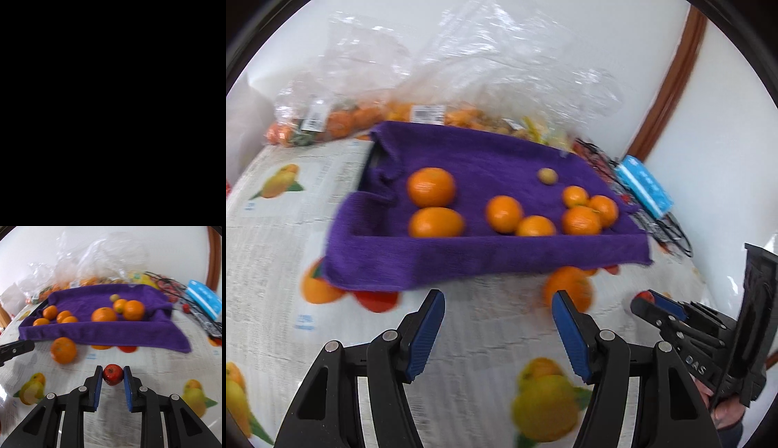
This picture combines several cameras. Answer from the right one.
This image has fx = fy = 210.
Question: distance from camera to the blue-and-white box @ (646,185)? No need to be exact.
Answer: 0.37 meters.

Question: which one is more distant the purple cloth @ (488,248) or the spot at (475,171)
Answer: The spot at (475,171).

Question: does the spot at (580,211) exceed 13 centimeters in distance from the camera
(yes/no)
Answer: Yes.

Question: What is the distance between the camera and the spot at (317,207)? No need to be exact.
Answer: 0.14 meters.

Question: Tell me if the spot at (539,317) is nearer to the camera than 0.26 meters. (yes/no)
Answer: Yes.

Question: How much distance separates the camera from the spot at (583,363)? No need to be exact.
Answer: 0.07 meters.

